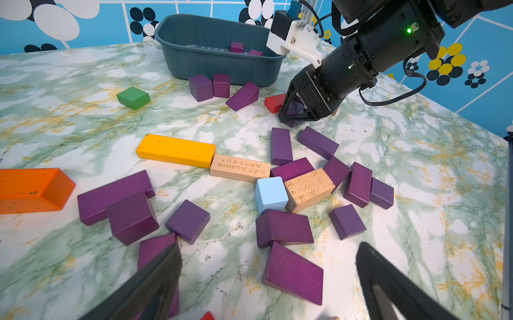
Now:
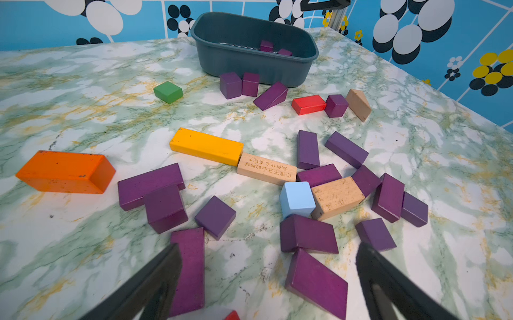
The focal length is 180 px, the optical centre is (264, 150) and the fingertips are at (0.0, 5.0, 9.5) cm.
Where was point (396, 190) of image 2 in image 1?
[364, 177]
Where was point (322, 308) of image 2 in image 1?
[299, 297]
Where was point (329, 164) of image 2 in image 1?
[302, 158]
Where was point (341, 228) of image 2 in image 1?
[316, 218]
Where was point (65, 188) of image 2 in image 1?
[14, 209]
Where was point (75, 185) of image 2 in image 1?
[26, 204]
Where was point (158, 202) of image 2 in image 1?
[124, 212]
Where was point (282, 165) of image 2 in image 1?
[256, 163]
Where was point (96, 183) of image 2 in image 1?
[51, 199]
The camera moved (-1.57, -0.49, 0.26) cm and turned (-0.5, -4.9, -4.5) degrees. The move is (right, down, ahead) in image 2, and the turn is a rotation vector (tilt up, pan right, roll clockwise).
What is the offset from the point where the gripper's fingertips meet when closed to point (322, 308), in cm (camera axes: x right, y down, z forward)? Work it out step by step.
Match in image 1: (299, 297)
Lens distortion: small
Corrected for the turn = (299, 297) rotated by (0.5, 4.9, 4.5) degrees = (303, 300)
Parallax in x = 303 − 322 = -19 px
Pixels from centre = 303 − 264 = 39 px
Depth = (focal length × move right − pixels from centre × move ahead) ÷ parallax = (180 × (-1.57) − 39 × 0.26) ÷ (-19) = (-282.6 − 10.14) ÷ (-19) = -292.74 ÷ (-19) = 15.4 cm
Right of the camera ≈ 4.9 cm
Down from the camera ≈ 12.8 cm
Offset = (right, down, depth) − fingertips = (4.9, 12.8, 15.4) − (0.0, 5.0, 9.5) = (4.9, 7.8, 5.9) cm
Between the fingers? no
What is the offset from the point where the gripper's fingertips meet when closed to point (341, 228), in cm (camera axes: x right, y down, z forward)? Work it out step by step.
Match in image 1: (316, 218)
Lens distortion: small
Corrected for the turn = (316, 218) rotated by (0.5, 4.9, 4.5) degrees = (327, 223)
Parallax in x = 327 − 341 = -14 px
Pixels from centre = 327 − 264 = 63 px
Depth = (focal length × move right − pixels from centre × move ahead) ÷ parallax = (180 × (-1.57) − 63 × 0.26) ÷ (-14) = (-282.6 − 16.38) ÷ (-14) = -298.98 ÷ (-14) = 21.4 cm
Right of the camera ≈ 9.1 cm
Down from the camera ≈ 8.8 cm
Offset = (right, down, depth) − fingertips = (9.1, 8.8, 21.4) − (0.0, 5.0, 9.5) = (9.1, 3.8, 11.9) cm
Between the fingers? no
